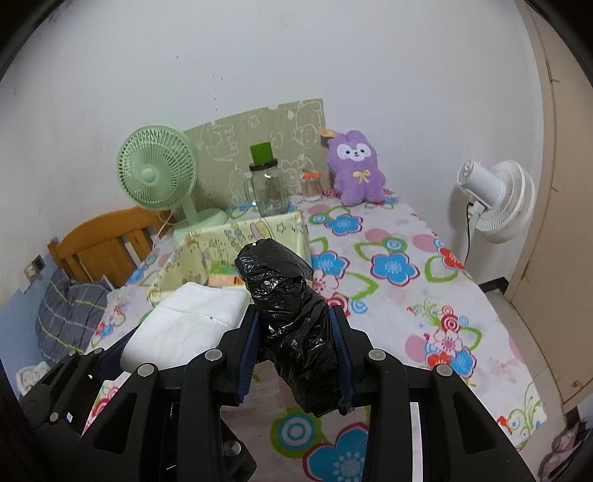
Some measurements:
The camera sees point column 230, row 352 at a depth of 7.9 cm.
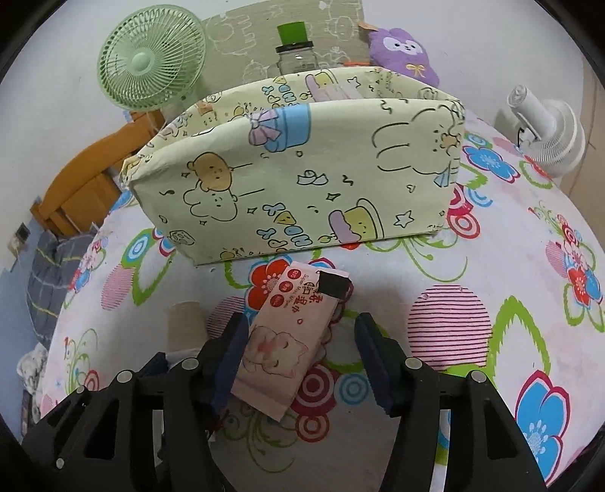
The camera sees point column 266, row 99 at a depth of 19.2 cm.
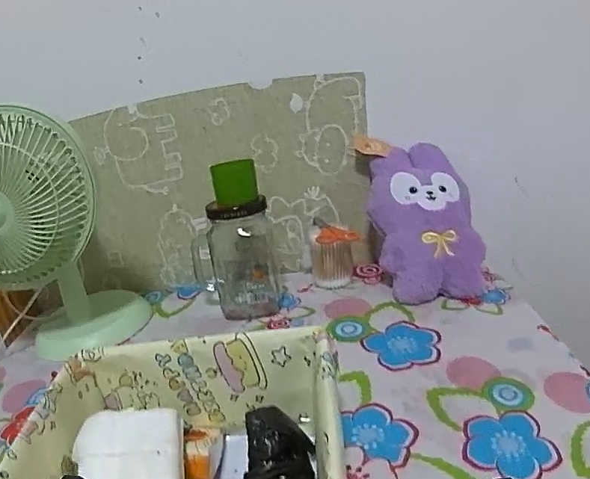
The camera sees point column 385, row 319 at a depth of 51.1 cm.
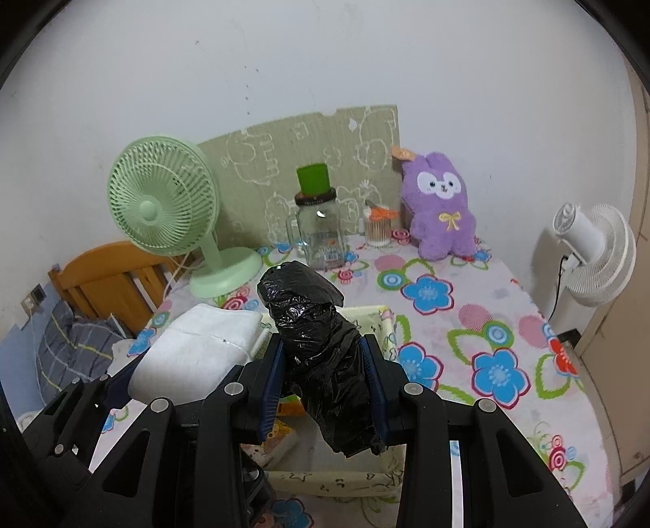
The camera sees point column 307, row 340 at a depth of 10.6 cm.
